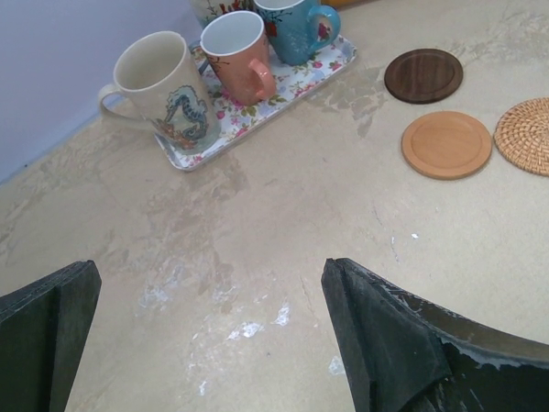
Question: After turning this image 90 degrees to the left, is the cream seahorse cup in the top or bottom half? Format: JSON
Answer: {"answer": "bottom"}

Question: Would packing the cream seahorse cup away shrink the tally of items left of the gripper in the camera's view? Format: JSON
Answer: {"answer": "yes"}

